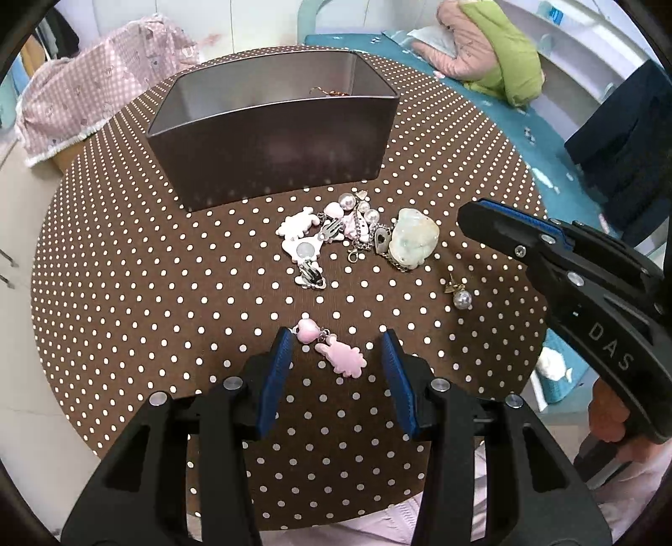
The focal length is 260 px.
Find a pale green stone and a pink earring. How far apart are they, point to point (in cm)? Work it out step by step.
Pale green stone: pixel (414, 237), depth ≈ 13.9 cm
Pink earring: pixel (340, 357), depth ≈ 12.5 cm
Offset in the image plane ≈ 7.5 cm
Depth offset = 13.9 - 12.5 = 1.4 cm
Total distance = sqrt(offset in the image plane^2 + depth offset^2) = sqrt(7.5^2 + 1.4^2) = 7.6 cm
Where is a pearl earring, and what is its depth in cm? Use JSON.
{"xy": [461, 299], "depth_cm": 14.2}
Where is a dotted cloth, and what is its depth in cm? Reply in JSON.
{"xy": [126, 294], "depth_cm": 12.8}
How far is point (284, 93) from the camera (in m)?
0.179
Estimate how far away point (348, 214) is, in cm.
16.2
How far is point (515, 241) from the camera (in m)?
0.082
